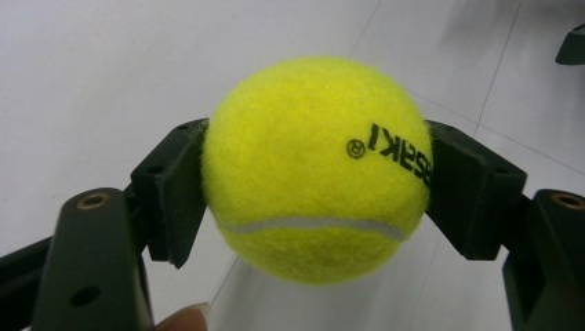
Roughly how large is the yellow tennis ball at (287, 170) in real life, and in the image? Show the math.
Physical size ≈ 6.9 cm
Opposite edges: (202, 170), (431, 170)
Size in pixels = 431 − 202 = 229 px
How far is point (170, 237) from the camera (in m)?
0.080
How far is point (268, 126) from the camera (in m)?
0.079
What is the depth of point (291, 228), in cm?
7.9
